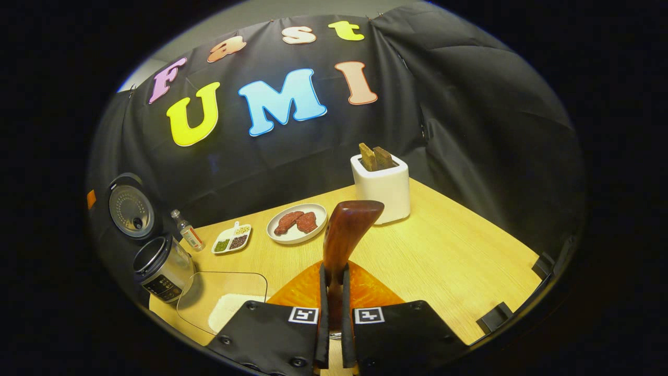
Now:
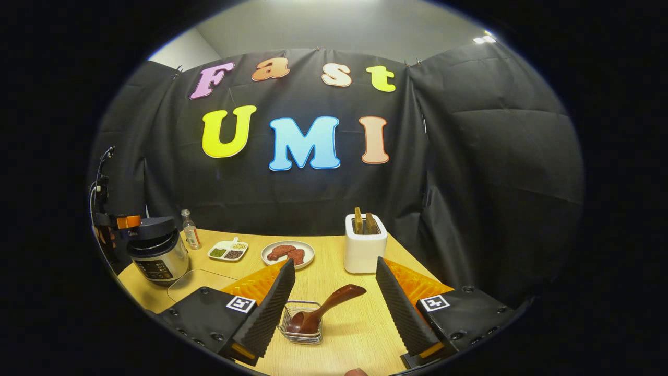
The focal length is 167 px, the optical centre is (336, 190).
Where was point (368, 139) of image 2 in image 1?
[349, 81]
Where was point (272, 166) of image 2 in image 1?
[253, 132]
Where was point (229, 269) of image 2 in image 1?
[237, 261]
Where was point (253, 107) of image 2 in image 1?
[216, 83]
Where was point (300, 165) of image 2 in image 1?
[283, 121]
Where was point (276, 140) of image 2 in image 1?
[250, 105]
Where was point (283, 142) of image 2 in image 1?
[257, 104]
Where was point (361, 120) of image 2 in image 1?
[337, 66]
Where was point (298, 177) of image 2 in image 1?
[284, 136]
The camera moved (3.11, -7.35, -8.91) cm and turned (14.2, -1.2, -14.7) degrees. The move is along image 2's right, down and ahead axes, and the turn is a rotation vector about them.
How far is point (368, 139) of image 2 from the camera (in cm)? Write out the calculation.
Match in image 1: (349, 81)
Lens distortion: too large to triangulate
Depth ~ 87.4 cm
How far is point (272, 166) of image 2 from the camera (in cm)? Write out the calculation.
Match in image 1: (253, 132)
Lens distortion: too large to triangulate
Depth ~ 80.6 cm
